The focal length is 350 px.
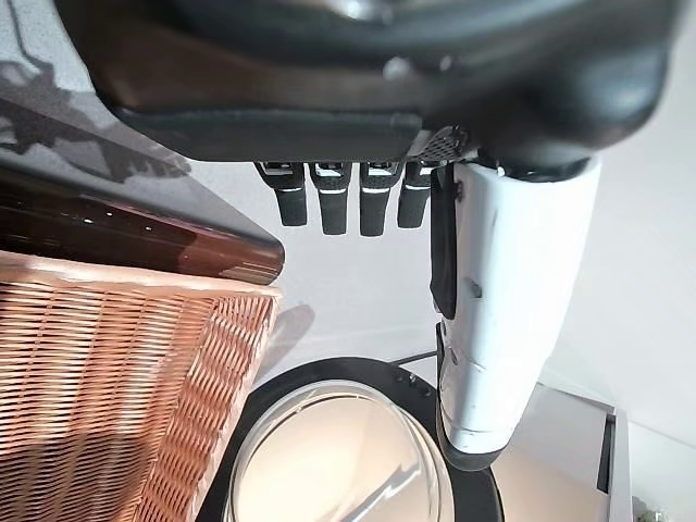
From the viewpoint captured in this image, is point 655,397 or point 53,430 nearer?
point 53,430

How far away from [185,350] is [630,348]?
1183 millimetres

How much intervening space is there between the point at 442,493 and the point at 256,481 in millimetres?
243

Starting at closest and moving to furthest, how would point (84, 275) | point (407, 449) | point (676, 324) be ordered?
1. point (84, 275)
2. point (407, 449)
3. point (676, 324)

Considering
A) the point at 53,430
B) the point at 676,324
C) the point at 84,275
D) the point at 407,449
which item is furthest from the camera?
the point at 676,324

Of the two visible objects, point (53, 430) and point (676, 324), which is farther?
point (676, 324)

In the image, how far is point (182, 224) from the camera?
31.8 centimetres

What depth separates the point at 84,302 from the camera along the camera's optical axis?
11.06 inches

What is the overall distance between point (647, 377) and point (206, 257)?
4.023ft

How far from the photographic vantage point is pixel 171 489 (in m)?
0.384

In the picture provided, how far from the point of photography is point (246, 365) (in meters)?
0.358

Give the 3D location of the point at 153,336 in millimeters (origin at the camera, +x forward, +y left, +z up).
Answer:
(333, 192, -76)

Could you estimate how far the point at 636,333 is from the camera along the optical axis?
1.000 metres

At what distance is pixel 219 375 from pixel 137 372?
0.241 feet

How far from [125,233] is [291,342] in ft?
2.429

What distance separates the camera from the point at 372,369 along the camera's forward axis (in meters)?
0.585

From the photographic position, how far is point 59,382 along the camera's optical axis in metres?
0.288

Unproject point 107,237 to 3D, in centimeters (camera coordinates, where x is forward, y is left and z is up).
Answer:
(28.2, 20.0, 1.5)

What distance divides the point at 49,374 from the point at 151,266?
11.1 centimetres

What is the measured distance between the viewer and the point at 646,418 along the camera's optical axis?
103.0 cm

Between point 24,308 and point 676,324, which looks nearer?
point 24,308

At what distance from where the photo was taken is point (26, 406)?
10.94 inches

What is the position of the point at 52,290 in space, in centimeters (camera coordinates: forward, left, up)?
(26.2, 22.6, -2.6)
